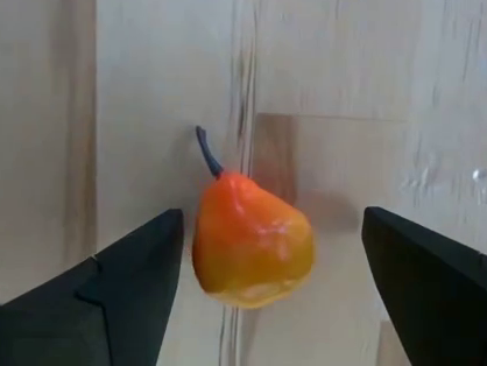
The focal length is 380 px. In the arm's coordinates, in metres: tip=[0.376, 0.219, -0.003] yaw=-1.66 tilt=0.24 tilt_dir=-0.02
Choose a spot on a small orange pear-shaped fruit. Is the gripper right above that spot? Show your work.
Small orange pear-shaped fruit: pixel (253, 245)
Where the gripper would land: (280, 221)
Gap right in the image ≈ -0.008 m
Gap up in the image ≈ 0.002 m
Image right, in the arm's axes = (cos(yaw), sin(yaw)) = (cos(-1.66), sin(-1.66)) = (-0.089, -0.996)
Image up, in the arm's axes = (-sin(yaw), cos(yaw)) = (0.996, -0.089)
Move = gap right × image right + gap up × image up = -0.008 × (-0.089, -0.996) + 0.002 × (0.996, -0.089) = (0.003, 0.008) m
Target = tip + move = (0.376, 0.219) + (0.003, 0.008) = (0.379, 0.227) m
Distance to move = √(0.003² + 0.008²) = 0.009 m
Lined up (within 0.02 m)? 0.009 < 0.02, so yes
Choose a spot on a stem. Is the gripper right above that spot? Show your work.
Stem: pixel (217, 169)
Where the gripper would land: (280, 221)
Gap right in the image ≈ -0.018 m
Gap up in the image ≈ 0.015 m
Image right, in the arm's axes = (cos(yaw), sin(yaw)) = (cos(-1.66), sin(-1.66)) = (-0.089, -0.996)
Image up, in the arm's axes = (-sin(yaw), cos(yaw)) = (0.996, -0.089)
Move = gap right × image right + gap up × image up = -0.018 × (-0.089, -0.996) + 0.015 × (0.996, -0.089) = (0.017, 0.017) m
Target = tip + move = (0.376, 0.219) + (0.017, 0.017) = (0.393, 0.236) m
Distance to move = √(0.017² + 0.017²) = 0.024 m
Lined up (within 0.02 m)? 0.024 ≥ 0.02, so no
